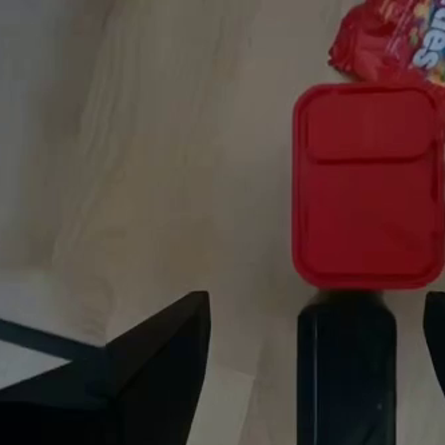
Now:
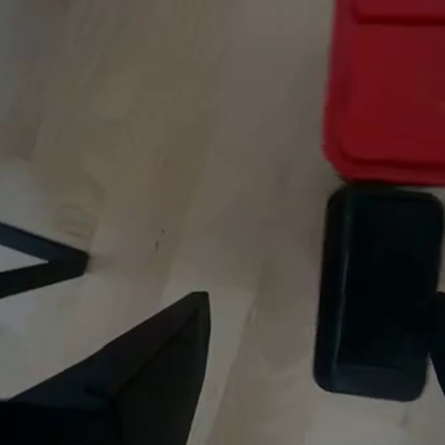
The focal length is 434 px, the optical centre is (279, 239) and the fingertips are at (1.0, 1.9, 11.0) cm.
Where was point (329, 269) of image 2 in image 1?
[302, 377]
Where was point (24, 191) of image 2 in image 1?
[44, 296]
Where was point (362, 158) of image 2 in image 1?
[325, 272]
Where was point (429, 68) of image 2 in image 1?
[372, 197]
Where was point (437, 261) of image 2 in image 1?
[393, 366]
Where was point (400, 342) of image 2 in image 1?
[368, 439]
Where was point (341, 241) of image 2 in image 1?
[312, 354]
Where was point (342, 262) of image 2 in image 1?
[313, 373]
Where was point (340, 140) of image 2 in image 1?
[305, 260]
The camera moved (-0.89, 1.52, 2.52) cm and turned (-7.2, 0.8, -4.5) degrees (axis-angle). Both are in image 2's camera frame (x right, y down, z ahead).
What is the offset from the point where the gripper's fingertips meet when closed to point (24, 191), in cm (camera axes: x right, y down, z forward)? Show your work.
Same point in image 1: (44, 296)
Lens distortion: small
Corrected for the turn = (44, 296) rotated by (7.2, -0.8, 4.5) degrees = (36, 223)
Shift in y = 223 - 191 = 32 px
Pixels from centre = 223 - 239 = -16 px
Depth = (focal length * move down - pixels from centre * move ahead) / shift = (434 * 1.52 - (-16) * 2.52) / 32 = (659.68 - (-40.32)) / 32 = 700 / 32 = 21.9 cm
Right of the camera = (x - centre x) * depth / focal length = (24 - 279) * 21.9 / 434 = -12.9 cm
Down from the camera = (y - centre y) * depth / focal length = (191 - 239) * 21.9 / 434 = -2.4 cm
From the fingertips = (right, down, depth) - fingertips = (-12.9, -2.4, 21.9) - (1.0, 1.9, 11.0) = (-13.9, -4.3, 10.9) cm
Would the fingertips close on that exact spot? no
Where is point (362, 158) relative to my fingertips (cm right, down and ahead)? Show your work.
Same point in image 1: (325, 272)
Lens distortion: small
Corrected for the turn = (325, 272) rotated by (7.2, -0.8, 4.5) degrees = (318, 221)
Shift in y = 221 - 158 = 63 px
Pixels from centre = 221 - 239 = -18 px
Depth = (focal length * move down - pixels from centre * move ahead) / shift = (434 * 1.52 - (-18) * 2.52) / 63 = (659.68 - (-45.36)) / 63 = 705.04 / 63 = 11.2 cm
Right of the camera = (x - centre x) * depth / focal length = (362 - 279) * 11.2 / 434 = 2.1 cm
Down from the camera = (y - centre y) * depth / focal length = (158 - 239) * 11.2 / 434 = -2.1 cm
From the fingertips = (right, down, depth) - fingertips = (2.1, -2.1, 11.2) - (1.0, 1.9, 11.0) = (1.1, -4.0, 0.2) cm
Would the fingertips close on that exact spot? no
